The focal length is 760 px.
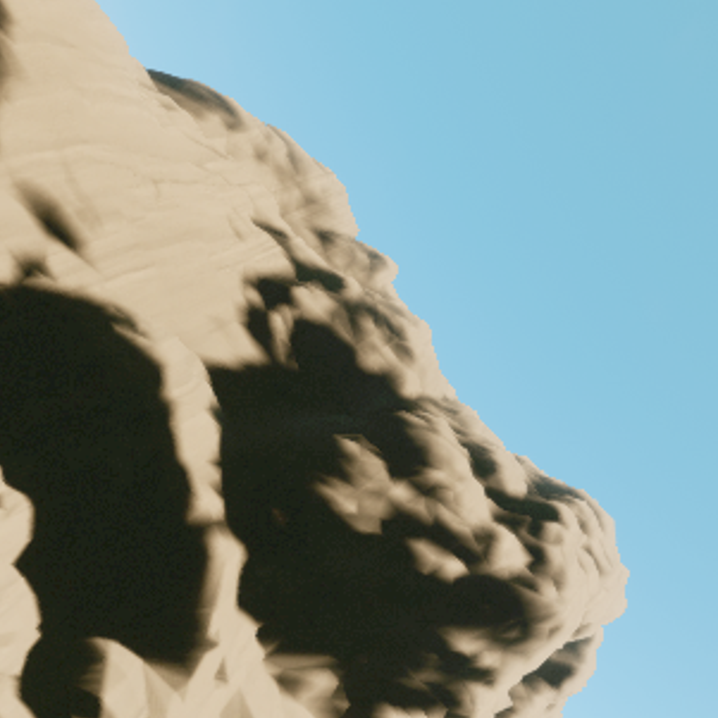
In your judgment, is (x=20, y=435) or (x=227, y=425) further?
(x=227, y=425)

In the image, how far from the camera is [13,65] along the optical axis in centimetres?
2517

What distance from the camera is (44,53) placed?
25.7m

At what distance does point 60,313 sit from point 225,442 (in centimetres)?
590

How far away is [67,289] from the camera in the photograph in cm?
2469

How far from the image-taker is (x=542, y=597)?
26.5 meters

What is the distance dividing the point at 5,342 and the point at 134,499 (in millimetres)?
5411

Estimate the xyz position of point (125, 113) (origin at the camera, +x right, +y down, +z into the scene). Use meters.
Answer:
(-7.72, -8.32, 29.03)

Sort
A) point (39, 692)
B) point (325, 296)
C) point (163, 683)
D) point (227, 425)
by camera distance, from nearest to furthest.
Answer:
point (39, 692)
point (163, 683)
point (227, 425)
point (325, 296)

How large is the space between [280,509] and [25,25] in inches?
637

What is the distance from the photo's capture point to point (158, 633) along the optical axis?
799 inches

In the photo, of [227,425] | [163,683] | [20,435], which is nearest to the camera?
[163,683]

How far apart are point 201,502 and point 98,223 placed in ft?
31.6

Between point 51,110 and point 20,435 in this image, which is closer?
point 20,435

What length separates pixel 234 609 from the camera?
875 inches

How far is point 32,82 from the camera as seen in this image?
25400mm

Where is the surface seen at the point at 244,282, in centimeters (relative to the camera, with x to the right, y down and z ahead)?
(-437, -296, 3285)

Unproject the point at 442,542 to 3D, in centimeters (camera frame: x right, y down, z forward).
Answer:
(298, 642, 2591)

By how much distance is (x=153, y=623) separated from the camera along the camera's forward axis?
67.2 feet

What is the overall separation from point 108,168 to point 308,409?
36.0 ft

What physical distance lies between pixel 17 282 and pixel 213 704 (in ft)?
42.9

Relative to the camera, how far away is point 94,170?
87.1 ft
